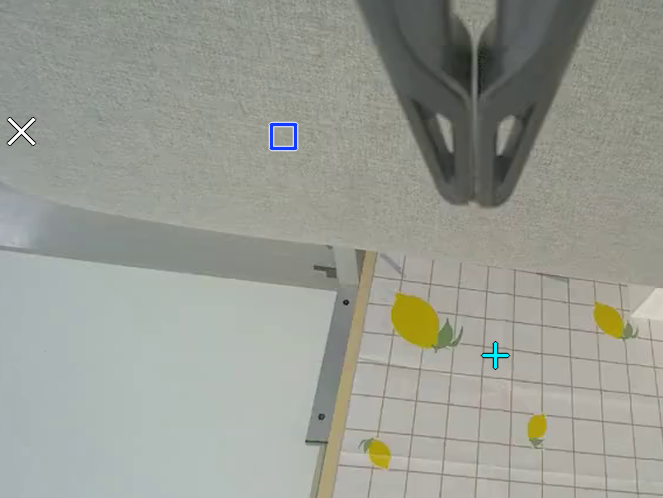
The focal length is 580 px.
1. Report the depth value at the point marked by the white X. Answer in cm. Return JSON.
{"value_cm": 44.0}
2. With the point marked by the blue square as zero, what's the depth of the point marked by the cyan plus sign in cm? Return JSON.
{"value_cm": 53.7}
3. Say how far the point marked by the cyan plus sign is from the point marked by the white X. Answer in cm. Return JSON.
{"value_cm": 69.5}
